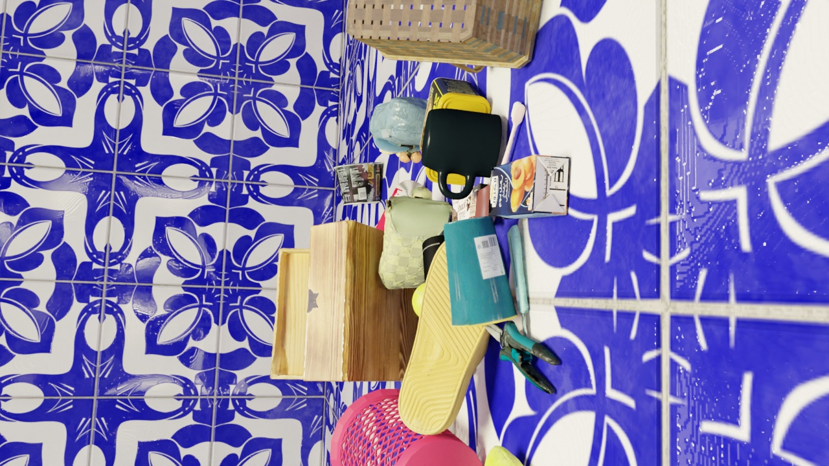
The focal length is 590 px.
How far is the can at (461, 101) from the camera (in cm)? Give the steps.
Opposite edges: (462, 80), (449, 184)
Physical size across the line of sight ≈ 15.9 cm
Size in the image = √((462 - 449)² + (184 - 80)²) = 105 px
Depth = focal length × physical size / size in the image = 590 × 15.9 / 105 = 89.3 cm
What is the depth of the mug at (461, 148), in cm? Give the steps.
Opposite edges: (461, 110), (461, 199)
Physical size across the line of sight ≈ 11.9 cm
Size in the image = 199 - 110 = 89 px
Depth = focal length × physical size / size in the image = 590 × 11.9 / 89 = 78.9 cm
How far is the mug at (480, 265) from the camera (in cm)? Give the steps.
Opposite edges: (473, 218), (485, 324)
Physical size across the line of sight ≈ 12.6 cm
Size in the image = √((485 - 473)² + (324 - 218)²) = 107 px
Depth = focal length × physical size / size in the image = 590 × 12.6 / 107 = 69.5 cm
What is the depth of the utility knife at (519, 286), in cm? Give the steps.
Opposite edges: (514, 225), (524, 334)
Physical size across the line of sight ≈ 12.7 cm
Size in the image = √((524 - 514)² + (334 - 225)²) = 109 px
Depth = focal length × physical size / size in the image = 590 × 12.7 / 109 = 68.7 cm
